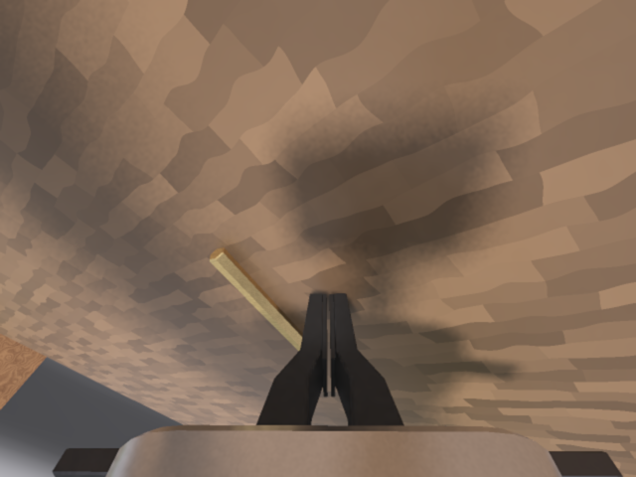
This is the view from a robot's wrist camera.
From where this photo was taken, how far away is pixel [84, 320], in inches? Its depth is about 9.8 inches.
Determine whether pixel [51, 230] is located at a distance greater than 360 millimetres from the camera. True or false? False
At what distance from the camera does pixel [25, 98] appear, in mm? The camera is 98 millimetres from pixel [25, 98].
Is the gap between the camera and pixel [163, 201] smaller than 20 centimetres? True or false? True
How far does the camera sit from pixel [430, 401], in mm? Estimated at 175 millimetres.
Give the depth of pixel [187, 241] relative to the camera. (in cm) Roughly 13.0 centimetres.
